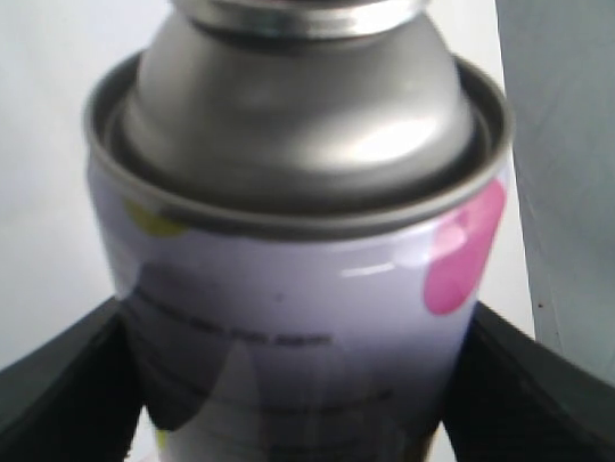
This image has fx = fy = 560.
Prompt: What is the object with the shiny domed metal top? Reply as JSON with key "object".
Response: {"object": "spray can"}

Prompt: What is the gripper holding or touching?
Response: A metal-topped can, between its two dark fingers.

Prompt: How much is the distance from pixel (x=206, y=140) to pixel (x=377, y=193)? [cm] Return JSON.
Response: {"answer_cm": 2.2}

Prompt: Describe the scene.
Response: A blurry close-up shows a can with a silver domed top and a pale lavender body with dark lines and pink and yellow patches. Dark gripper fingers sit on either side of it near the bottom. Behind it is a pale surface, with a grey area on the right.

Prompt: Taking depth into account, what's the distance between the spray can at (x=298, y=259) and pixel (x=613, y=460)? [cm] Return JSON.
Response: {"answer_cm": 4.0}

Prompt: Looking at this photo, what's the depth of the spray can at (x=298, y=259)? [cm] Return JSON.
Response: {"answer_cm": 6.5}

